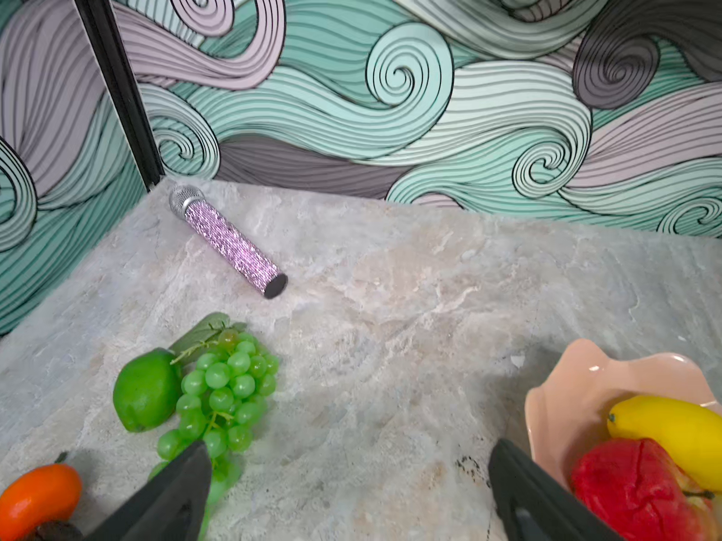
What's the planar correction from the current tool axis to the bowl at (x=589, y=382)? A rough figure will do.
23cm to the right / 13cm down.
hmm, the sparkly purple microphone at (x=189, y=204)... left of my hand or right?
Left.
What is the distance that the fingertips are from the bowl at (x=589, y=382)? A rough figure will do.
30cm.
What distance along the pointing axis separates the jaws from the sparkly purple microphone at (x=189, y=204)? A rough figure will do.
37cm.
